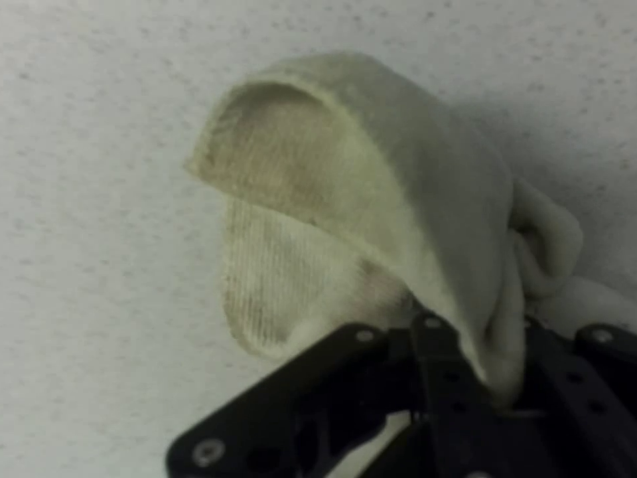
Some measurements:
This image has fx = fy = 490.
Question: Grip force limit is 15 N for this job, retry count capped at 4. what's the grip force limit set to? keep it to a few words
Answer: 15 N

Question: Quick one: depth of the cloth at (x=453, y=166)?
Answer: From where the picture was taken, the cloth at (x=453, y=166) is about 12.7 cm away.

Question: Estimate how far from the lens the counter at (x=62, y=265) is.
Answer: The camera's distance to the counter at (x=62, y=265) comes out to 20.3 cm.

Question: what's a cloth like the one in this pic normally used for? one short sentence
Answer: It's normally used for wiping and cleaning surfaces.

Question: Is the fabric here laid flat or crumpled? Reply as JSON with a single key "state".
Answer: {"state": "crumpled"}

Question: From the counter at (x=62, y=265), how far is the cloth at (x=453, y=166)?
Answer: The estimated distance from the cloth at (x=453, y=166) to the counter at (x=62, y=265) is 16.0 cm.

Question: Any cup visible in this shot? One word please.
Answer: No

